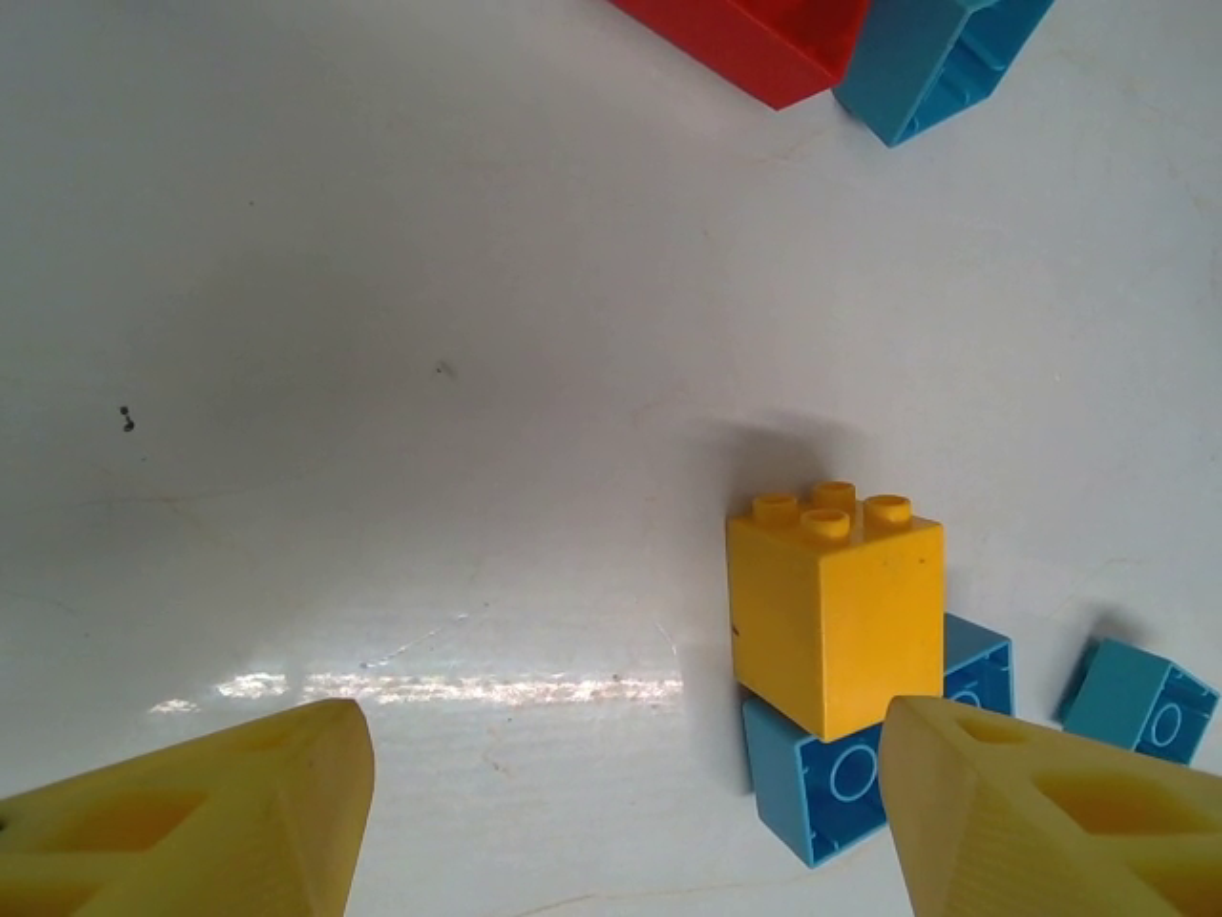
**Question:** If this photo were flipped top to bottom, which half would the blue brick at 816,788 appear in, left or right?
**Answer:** right

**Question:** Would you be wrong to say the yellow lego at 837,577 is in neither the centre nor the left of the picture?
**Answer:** no

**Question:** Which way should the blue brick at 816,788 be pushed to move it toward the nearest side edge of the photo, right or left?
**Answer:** right

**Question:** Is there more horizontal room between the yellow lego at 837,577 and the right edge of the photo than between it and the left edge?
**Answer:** no

